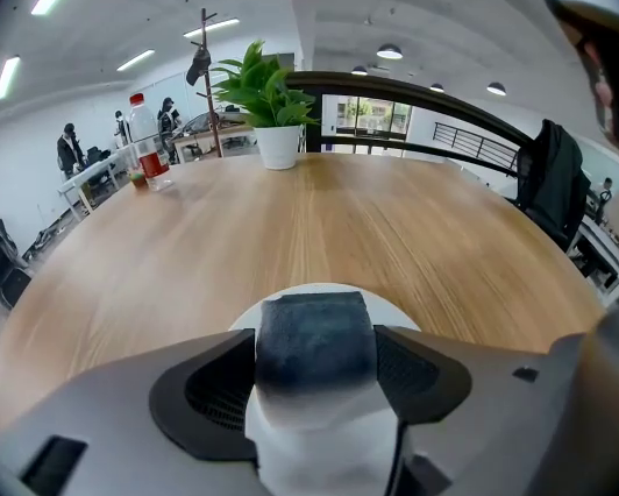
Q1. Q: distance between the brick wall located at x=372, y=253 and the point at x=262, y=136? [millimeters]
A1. The camera can't see the brick wall from here.

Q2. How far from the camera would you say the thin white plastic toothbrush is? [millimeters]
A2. I can't answer that: there isn't a thin white plastic toothbrush in the photo.

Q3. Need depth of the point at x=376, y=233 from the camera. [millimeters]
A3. 211 millimetres or so.

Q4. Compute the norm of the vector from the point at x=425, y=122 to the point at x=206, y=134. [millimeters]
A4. I get 8119 millimetres.

